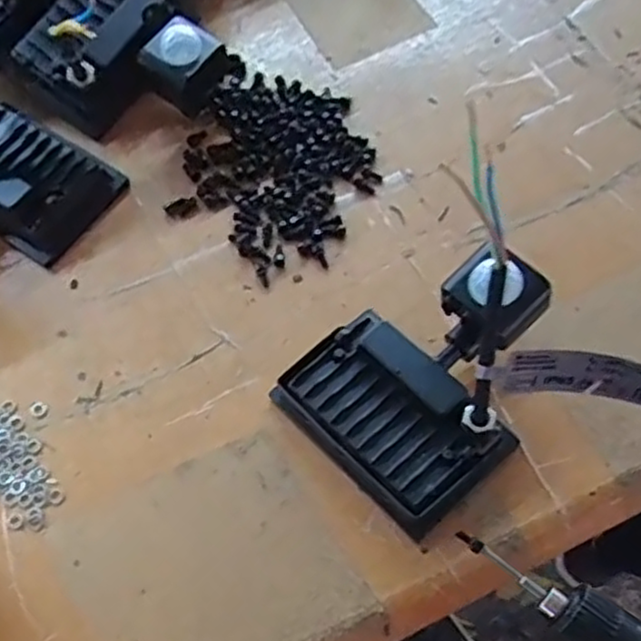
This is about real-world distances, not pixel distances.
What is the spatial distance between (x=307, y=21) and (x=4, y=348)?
28.9 cm

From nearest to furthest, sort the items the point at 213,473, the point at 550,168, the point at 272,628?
the point at 272,628 < the point at 213,473 < the point at 550,168

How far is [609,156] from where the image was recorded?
1.461 feet

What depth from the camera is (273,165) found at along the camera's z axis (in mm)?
451

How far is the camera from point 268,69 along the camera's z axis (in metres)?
0.491

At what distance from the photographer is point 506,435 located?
0.355 m

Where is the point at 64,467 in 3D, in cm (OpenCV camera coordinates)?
(-13.4, 7.7, 36.8)

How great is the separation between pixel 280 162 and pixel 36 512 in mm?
244

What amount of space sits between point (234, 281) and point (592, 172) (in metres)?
0.217

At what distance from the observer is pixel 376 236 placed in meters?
0.428

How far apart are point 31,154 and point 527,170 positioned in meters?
0.294

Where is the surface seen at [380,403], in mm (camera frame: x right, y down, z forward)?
(30, 42, 356)

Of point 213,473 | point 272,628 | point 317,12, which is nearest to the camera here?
point 272,628

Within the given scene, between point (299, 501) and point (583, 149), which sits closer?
point (299, 501)

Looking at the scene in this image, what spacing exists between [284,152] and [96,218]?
119 millimetres

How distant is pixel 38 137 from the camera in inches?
18.01

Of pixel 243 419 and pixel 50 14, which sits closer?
pixel 243 419

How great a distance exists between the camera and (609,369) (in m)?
0.306

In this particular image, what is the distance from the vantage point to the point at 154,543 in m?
0.345

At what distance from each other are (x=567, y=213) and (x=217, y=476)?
0.248 metres

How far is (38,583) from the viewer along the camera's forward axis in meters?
0.337

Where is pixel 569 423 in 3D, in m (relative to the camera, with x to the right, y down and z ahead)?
(0.126, 0.053, 0.361)

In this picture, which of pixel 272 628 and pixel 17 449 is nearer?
pixel 272 628
